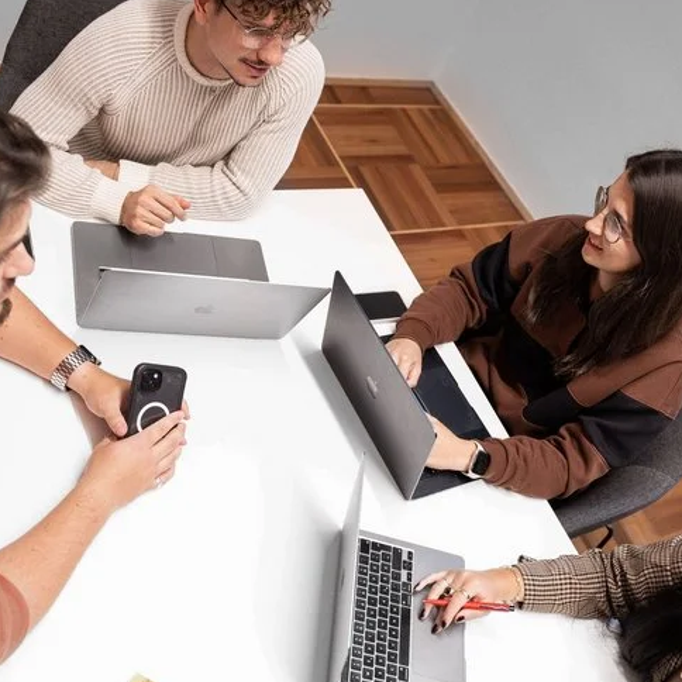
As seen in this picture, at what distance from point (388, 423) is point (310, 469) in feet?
0.48

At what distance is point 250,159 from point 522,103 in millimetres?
1985

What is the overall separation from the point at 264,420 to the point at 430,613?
1.32 feet

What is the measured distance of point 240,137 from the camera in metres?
1.77

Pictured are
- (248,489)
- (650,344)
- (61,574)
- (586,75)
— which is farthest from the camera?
(586,75)

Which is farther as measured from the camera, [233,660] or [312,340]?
[312,340]

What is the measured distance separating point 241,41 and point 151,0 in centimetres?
25

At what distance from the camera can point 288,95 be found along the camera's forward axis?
5.58ft

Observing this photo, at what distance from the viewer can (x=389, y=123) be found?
3.50 meters

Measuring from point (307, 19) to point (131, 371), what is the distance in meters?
0.69

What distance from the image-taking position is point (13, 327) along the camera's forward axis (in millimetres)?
1280

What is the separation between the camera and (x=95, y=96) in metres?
1.58

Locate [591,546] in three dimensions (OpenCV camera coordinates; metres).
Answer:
(0.72, 0.59, 2.38)

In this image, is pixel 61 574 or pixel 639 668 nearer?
pixel 61 574

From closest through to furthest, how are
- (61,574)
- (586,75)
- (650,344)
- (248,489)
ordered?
(61,574) < (248,489) < (650,344) < (586,75)

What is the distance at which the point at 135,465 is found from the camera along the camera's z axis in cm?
118

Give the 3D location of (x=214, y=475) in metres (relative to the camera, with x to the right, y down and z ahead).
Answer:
(-0.19, 0.20, 1.28)

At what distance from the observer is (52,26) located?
64.8 inches

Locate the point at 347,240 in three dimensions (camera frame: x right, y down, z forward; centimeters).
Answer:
(1, -21, 177)

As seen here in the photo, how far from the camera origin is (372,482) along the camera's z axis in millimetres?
1386

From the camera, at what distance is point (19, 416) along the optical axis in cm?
125

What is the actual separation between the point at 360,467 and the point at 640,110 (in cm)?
205

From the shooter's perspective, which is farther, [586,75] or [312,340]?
[586,75]
